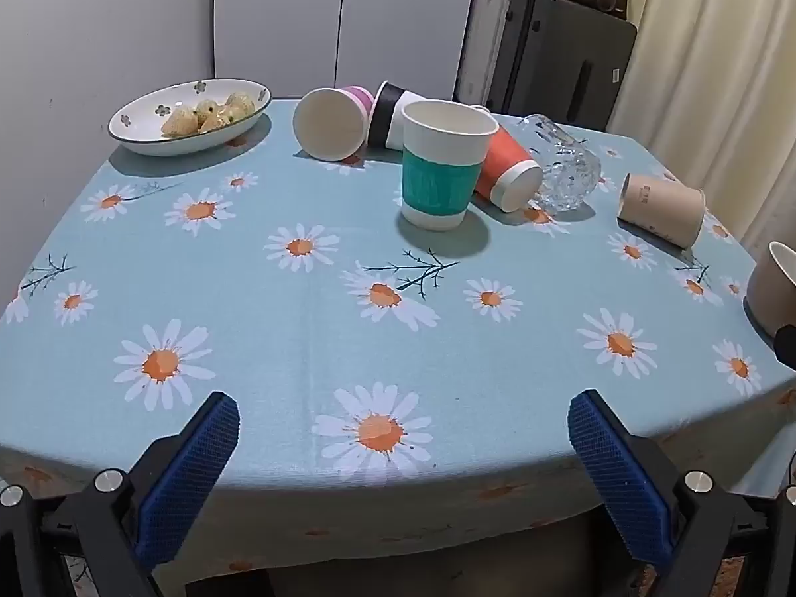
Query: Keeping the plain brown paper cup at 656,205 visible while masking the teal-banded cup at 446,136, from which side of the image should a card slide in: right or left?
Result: left
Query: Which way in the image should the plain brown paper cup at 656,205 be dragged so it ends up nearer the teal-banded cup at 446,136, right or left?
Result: left
